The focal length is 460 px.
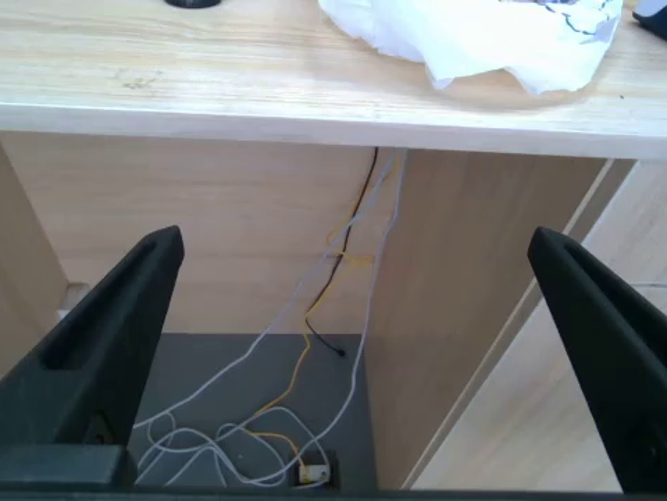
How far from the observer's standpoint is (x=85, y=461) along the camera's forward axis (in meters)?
0.06

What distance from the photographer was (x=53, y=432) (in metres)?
0.07

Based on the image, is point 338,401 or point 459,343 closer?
point 459,343

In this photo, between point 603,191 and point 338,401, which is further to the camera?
point 338,401

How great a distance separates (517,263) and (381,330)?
604 millimetres

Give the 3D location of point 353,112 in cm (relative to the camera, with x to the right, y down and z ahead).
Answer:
(1.2, -8.3, 27.8)

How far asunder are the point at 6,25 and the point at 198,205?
2.014ft

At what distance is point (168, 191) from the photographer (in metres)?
0.91

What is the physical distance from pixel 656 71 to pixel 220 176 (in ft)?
2.32

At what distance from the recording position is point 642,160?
308 millimetres

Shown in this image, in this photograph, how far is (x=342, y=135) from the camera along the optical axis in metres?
0.27

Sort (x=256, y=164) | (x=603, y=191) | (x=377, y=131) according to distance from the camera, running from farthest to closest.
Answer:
(x=256, y=164), (x=603, y=191), (x=377, y=131)

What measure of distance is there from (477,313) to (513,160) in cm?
18.2

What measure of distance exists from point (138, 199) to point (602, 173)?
832 millimetres

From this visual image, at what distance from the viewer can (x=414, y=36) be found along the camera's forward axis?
0.29 meters

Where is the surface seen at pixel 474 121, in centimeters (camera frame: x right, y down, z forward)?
(8.6, -7.8, 28.3)

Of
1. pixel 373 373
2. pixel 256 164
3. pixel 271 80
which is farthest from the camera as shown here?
pixel 373 373

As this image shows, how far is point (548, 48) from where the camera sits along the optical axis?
1.087ft

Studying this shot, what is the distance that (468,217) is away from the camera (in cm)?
58.7

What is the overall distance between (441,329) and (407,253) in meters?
0.21

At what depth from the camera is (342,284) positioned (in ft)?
3.69

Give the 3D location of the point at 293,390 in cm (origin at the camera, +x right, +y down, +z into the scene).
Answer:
(-10.1, 35.6, 116.3)

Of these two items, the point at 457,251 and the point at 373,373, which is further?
the point at 373,373
